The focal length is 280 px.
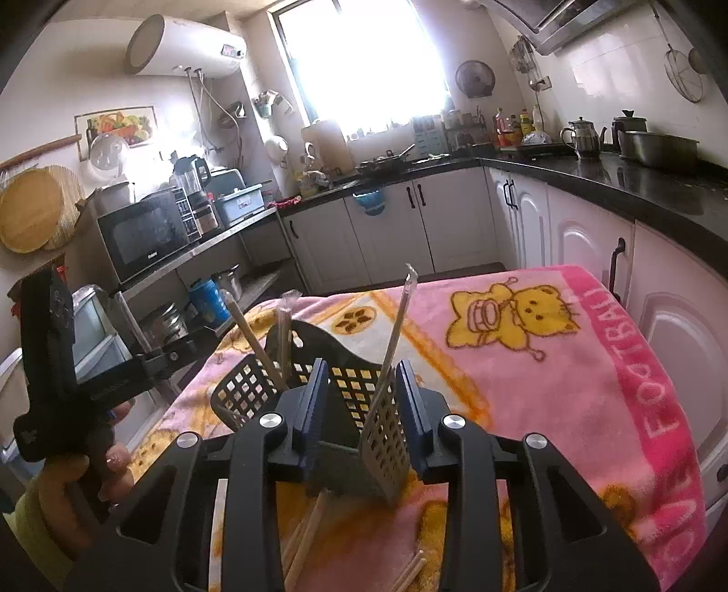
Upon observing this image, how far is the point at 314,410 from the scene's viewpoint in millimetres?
91

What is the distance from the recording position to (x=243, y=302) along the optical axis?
131.4 cm

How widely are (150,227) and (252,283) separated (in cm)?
77.1

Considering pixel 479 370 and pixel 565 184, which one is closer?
pixel 479 370

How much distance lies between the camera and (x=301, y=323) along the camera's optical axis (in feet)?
0.76

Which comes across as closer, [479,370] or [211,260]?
[479,370]

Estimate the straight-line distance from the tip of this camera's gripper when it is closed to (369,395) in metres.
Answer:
0.12

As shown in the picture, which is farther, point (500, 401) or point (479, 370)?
point (479, 370)

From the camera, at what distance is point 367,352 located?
0.43 m

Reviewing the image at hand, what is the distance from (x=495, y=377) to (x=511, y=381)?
0.071 feet

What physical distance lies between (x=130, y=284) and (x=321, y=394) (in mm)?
1019

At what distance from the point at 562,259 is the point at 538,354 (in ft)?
1.57

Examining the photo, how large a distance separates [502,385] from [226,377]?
0.31 meters

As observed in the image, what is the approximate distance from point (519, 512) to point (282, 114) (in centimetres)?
244.7

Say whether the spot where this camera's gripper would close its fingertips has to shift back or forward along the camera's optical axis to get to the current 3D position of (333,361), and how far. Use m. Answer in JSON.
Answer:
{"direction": "forward", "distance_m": 0.106}

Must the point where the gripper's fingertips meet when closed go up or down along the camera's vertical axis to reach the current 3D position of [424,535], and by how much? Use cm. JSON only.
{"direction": "down", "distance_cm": 16.4}

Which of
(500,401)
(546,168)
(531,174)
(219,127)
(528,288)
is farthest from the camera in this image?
(219,127)

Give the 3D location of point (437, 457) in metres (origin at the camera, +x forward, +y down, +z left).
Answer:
(0.067, 0.044, -0.021)

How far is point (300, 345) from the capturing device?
248mm

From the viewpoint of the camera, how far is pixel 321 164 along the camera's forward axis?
186.7 centimetres

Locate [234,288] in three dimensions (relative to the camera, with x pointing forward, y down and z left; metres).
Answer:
(1.309, -0.054, 0.641)

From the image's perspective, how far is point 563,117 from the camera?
989mm

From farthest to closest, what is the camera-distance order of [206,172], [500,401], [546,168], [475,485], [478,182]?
[478,182] > [206,172] > [546,168] > [500,401] > [475,485]

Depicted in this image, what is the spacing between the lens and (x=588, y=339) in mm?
284

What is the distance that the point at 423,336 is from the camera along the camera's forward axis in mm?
423

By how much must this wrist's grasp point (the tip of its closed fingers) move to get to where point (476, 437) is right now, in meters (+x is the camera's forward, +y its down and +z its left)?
(-0.060, 0.003, -0.032)

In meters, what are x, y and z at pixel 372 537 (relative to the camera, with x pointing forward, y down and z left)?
(0.182, 0.211, -0.010)
